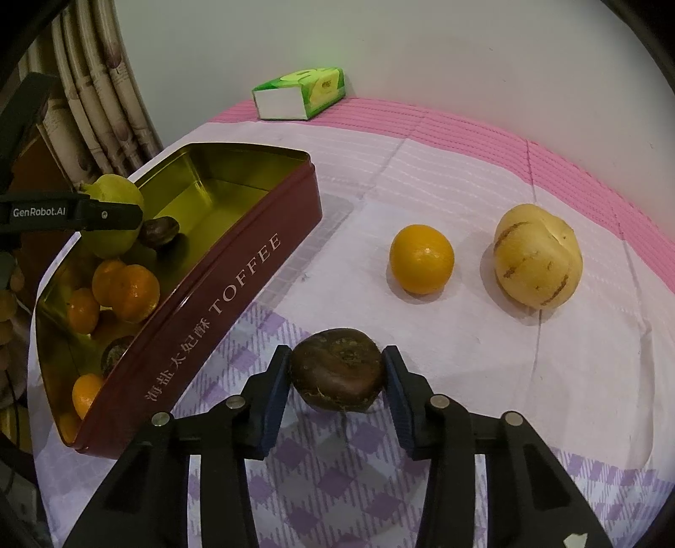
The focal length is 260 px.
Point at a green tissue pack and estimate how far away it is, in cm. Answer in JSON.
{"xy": [298, 95], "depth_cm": 28.9}
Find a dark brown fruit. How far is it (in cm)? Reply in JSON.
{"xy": [336, 366], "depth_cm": 10.0}
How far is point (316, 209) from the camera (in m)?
0.176
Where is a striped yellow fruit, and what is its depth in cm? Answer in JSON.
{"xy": [538, 253], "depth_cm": 10.0}
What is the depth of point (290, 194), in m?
0.146
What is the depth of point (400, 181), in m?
0.209
